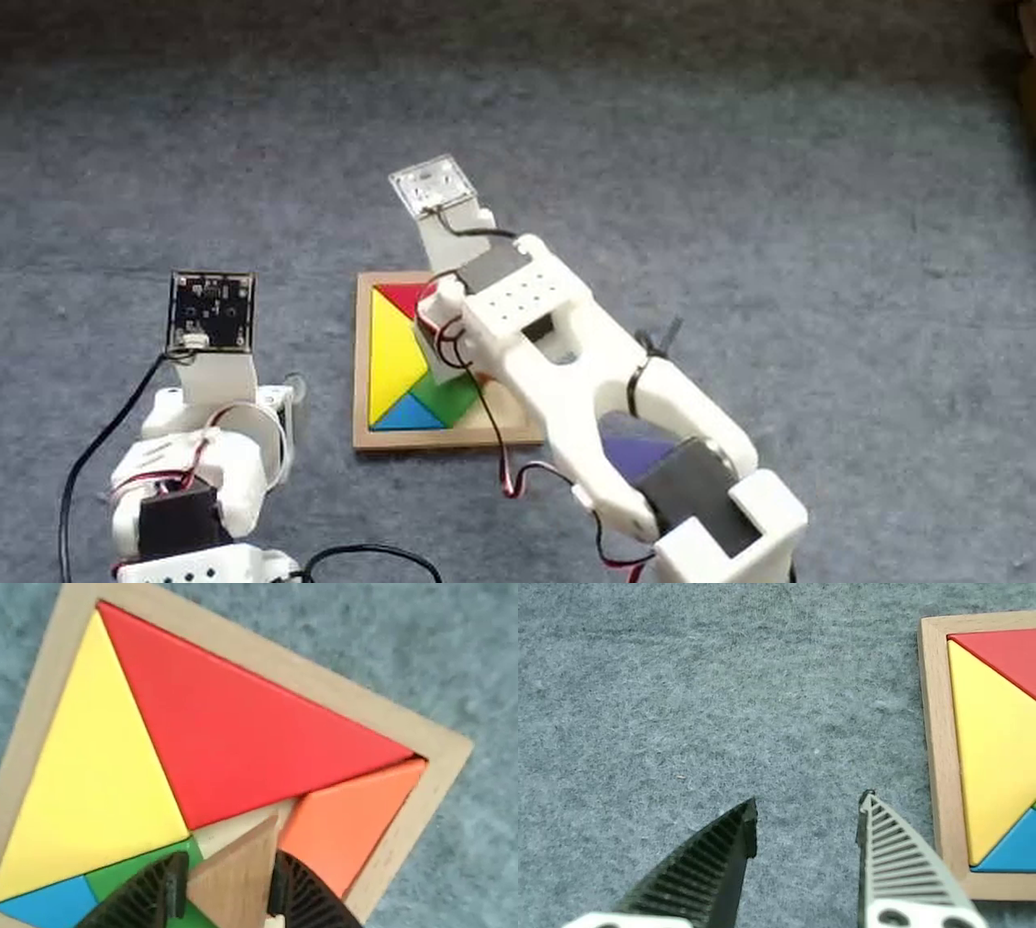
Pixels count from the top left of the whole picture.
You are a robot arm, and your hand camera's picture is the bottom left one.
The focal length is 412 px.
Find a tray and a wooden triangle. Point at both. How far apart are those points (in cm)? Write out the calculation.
Tray: at (43, 704), depth ≈ 12.0 cm
Wooden triangle: at (241, 900), depth ≈ 11.2 cm
Offset across the image ≈ 7.9 cm
Depth offset = 12.0 - 11.2 = 0.8 cm
Total distance = √(offset across the image² + depth offset²) = √(7.9² + 0.8²) = 7.9 cm
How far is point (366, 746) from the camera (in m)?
0.117
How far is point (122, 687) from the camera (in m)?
0.117
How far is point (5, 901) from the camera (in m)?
0.134
